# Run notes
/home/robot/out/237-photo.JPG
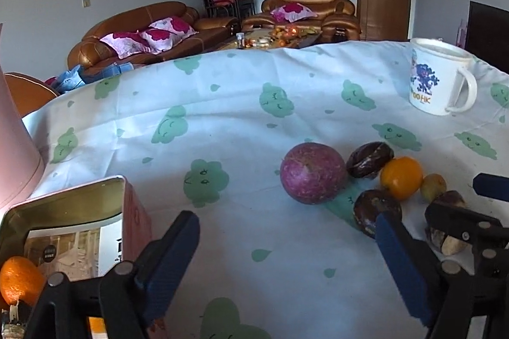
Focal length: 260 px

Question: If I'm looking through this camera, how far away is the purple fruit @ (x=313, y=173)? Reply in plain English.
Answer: The purple fruit @ (x=313, y=173) has a depth from the camera of 188 mm.

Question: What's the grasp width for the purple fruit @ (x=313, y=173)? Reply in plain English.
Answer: In reality, the purple fruit @ (x=313, y=173) is 49 mm wide.

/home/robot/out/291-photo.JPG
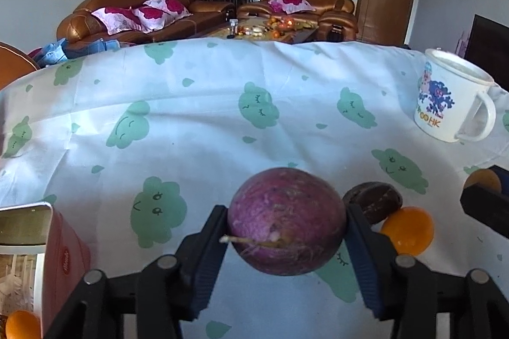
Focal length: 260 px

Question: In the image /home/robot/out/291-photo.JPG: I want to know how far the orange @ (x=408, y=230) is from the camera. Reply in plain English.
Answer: The camera's distance to the orange @ (x=408, y=230) comes out to 148 mm.

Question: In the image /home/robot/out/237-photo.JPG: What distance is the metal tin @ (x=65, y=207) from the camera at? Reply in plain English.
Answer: Relative to the camera, the metal tin @ (x=65, y=207) sits at a depth of 166 mm.

